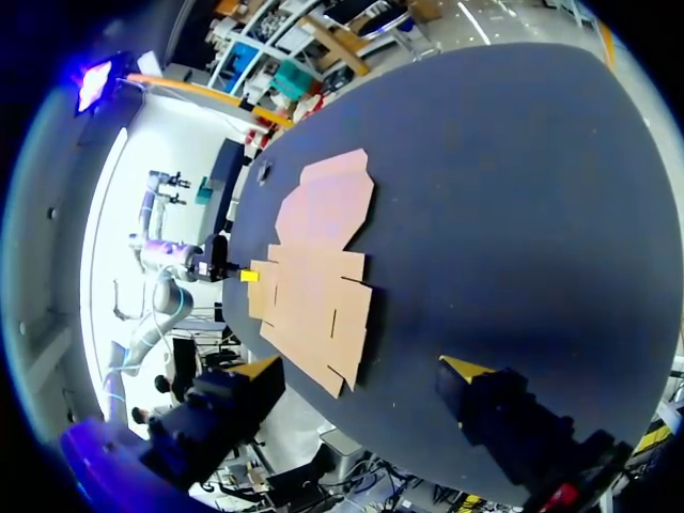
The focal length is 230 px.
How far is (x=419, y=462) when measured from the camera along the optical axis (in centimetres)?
20.2

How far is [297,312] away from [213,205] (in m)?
1.612

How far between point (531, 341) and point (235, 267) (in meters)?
0.568

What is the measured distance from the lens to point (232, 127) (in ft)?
8.403

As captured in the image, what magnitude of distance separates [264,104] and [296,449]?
4.560m

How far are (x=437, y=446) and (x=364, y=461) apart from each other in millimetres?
1056

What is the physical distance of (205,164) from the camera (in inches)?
94.57

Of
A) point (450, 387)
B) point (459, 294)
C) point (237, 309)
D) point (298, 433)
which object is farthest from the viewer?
point (298, 433)

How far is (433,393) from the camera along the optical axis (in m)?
0.214

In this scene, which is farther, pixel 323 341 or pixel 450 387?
pixel 323 341

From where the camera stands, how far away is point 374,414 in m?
0.261

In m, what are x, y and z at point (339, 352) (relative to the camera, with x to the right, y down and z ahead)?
(-0.027, 0.113, 0.313)

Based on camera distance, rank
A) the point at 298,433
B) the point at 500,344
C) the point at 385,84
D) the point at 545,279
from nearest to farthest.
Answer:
the point at 545,279 → the point at 500,344 → the point at 385,84 → the point at 298,433

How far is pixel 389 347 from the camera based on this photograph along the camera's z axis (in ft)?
0.861

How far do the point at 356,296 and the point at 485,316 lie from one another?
0.170 m

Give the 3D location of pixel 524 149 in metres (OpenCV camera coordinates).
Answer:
(0.186, -0.141, 0.169)

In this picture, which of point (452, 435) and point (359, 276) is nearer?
point (452, 435)

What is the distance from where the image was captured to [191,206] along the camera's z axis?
237.7cm

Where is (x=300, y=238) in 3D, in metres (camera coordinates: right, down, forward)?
(-0.111, -0.070, 0.424)

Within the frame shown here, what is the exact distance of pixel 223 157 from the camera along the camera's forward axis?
117.5 centimetres

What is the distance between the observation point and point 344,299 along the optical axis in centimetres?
31.9

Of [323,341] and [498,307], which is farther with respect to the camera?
[323,341]

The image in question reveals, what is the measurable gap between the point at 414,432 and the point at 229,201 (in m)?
1.552
